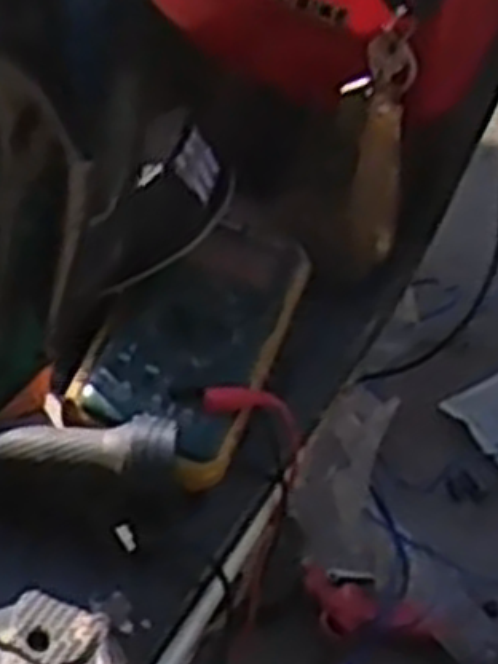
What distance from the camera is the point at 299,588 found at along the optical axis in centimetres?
97.5

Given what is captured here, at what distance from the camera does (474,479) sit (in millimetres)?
1154

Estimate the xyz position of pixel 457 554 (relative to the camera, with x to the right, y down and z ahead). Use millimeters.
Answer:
(180, 194, 1092)

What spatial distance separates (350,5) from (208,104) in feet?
0.46

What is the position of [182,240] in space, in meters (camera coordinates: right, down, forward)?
(-0.036, -0.049, 0.681)

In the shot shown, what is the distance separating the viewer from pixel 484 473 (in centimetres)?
116.2

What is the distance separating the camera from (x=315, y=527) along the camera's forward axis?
1.06m

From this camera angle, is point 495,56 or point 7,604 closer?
point 7,604

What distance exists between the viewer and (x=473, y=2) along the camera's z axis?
2.382 ft

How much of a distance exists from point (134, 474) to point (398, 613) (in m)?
0.46

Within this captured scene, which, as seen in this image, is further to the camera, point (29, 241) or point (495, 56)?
point (495, 56)

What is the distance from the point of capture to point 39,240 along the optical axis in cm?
25.1

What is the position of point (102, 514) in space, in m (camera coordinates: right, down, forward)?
(-0.075, 0.094, 0.631)

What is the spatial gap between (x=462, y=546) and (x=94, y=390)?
1.787 ft

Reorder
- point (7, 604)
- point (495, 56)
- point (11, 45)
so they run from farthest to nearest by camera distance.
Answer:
1. point (495, 56)
2. point (7, 604)
3. point (11, 45)

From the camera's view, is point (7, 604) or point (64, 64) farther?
point (7, 604)

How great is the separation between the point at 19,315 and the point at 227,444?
41.2 cm

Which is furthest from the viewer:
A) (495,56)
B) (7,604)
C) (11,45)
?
(495,56)

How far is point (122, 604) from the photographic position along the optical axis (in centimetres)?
60.0

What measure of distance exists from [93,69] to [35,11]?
0.03 meters

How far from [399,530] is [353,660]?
0.361 feet

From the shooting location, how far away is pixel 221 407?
0.65 metres

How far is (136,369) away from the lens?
0.66 m
